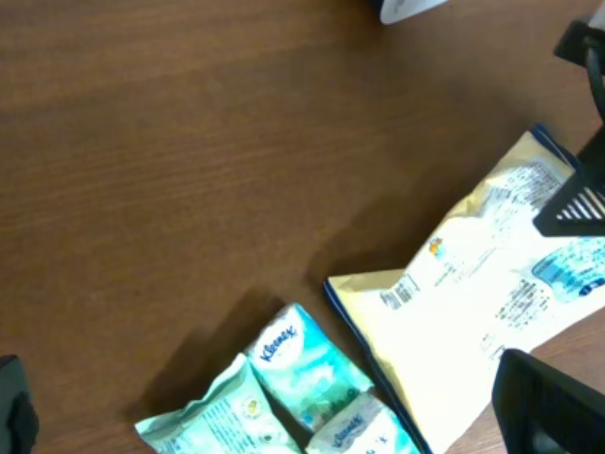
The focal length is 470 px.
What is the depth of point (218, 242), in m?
0.354
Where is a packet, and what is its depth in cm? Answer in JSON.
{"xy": [313, 379], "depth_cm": 30.1}
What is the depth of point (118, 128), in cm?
37.1
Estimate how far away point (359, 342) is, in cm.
33.7
